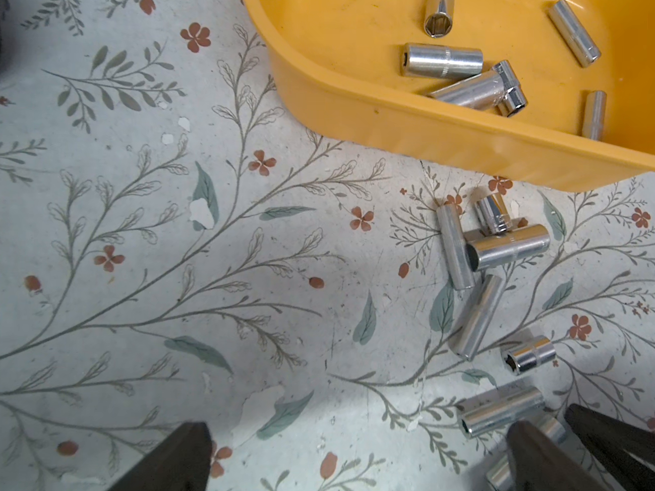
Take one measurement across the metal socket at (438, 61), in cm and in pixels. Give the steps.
True span ≈ 5.1 cm
Edge pixels: (401, 59), (483, 64)
Apparent span = √((483 − 401)² + (64 − 59)²) = 82 px
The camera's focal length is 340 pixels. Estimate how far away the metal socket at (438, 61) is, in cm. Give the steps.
Depth = focal length × true span / apparent span = 340 × 5.1 / 82 = 21.1 cm
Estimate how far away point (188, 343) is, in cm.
16.5
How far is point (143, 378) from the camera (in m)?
0.159
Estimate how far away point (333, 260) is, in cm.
18.4
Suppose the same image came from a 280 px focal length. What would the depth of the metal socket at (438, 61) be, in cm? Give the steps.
Depth = focal length × true span / apparent span = 280 × 5.1 / 82 = 17.4 cm
